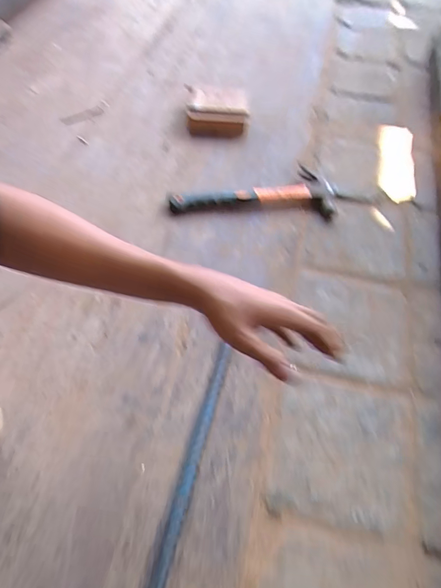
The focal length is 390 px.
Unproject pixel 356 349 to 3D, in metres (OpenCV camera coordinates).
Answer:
(0.216, 0.088, 0.614)

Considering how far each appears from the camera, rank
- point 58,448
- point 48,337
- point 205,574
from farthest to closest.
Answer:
1. point 48,337
2. point 58,448
3. point 205,574

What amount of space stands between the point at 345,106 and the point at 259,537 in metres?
1.058

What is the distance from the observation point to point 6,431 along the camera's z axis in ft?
1.762

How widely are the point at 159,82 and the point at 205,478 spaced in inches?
40.72

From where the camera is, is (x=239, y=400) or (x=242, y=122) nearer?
(x=239, y=400)

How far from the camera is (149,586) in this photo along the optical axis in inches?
17.10

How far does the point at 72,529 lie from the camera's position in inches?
18.75

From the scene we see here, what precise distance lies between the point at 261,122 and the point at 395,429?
0.821 meters

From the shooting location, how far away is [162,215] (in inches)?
31.42

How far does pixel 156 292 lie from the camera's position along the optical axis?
37.5cm

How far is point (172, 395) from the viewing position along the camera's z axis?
22.60 inches

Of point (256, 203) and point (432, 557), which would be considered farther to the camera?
point (256, 203)

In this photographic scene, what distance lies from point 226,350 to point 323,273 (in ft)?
0.800

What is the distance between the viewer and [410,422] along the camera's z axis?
0.555 m

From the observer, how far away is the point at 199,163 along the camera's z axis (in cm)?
84.5

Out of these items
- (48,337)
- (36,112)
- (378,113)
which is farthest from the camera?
(378,113)

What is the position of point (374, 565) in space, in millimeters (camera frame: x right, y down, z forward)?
(183, 323, 460)

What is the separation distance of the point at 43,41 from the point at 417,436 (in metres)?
1.347

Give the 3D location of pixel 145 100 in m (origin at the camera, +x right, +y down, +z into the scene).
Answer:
(-0.203, -0.527, 1.051)

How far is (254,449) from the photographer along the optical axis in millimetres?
533

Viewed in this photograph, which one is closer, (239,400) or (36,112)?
(239,400)

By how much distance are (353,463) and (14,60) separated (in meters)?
1.264
